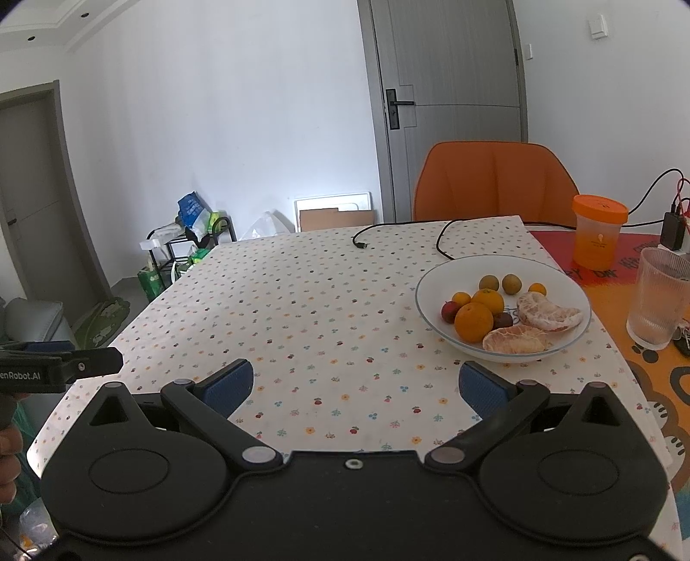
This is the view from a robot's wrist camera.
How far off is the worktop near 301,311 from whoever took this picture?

430 mm.

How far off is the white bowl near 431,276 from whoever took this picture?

393 mm.

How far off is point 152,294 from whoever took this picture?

2045 mm.

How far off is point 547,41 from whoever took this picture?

959 mm.

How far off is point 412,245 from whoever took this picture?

571 mm.

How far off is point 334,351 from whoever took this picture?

346 mm.

